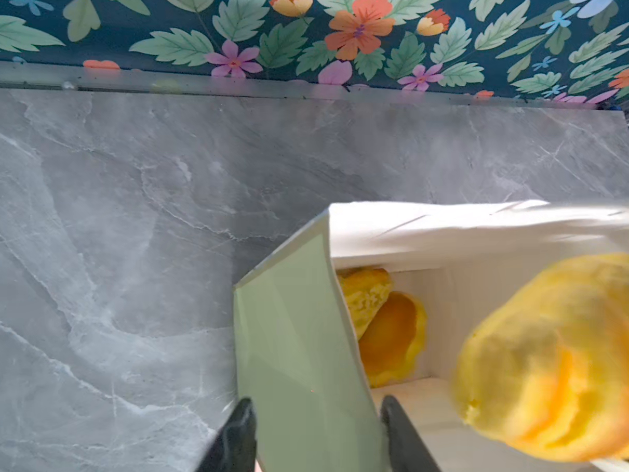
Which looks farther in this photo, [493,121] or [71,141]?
[493,121]

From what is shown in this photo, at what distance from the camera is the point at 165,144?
34.8cm

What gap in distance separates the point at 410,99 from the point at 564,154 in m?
0.278

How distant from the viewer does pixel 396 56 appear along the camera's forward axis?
0.409 meters

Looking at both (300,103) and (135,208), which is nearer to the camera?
(135,208)

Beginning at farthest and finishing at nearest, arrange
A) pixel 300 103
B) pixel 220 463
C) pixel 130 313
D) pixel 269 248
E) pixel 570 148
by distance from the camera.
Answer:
pixel 570 148 > pixel 300 103 > pixel 269 248 > pixel 130 313 > pixel 220 463

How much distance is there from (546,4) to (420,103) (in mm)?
161

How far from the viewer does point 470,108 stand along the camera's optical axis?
1.591 feet

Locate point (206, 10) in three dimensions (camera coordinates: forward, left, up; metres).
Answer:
(0.311, 0.099, 0.194)

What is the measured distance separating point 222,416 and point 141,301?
0.121 metres

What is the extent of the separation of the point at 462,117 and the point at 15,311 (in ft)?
1.740

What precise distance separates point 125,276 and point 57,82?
195mm

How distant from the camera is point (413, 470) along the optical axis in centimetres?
6.9

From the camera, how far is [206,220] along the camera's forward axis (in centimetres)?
34.7

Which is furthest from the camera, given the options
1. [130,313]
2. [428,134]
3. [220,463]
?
[428,134]

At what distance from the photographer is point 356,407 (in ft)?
0.291

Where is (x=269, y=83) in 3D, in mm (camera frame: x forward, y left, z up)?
(411, 55, 171)

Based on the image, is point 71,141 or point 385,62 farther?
point 385,62

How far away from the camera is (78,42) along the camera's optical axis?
32.3 cm

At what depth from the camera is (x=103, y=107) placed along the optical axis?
0.335 meters

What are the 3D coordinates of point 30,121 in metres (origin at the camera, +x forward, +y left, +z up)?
(0.314, 0.256, 0.097)

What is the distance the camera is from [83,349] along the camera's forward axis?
0.981ft

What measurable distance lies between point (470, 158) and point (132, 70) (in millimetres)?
423
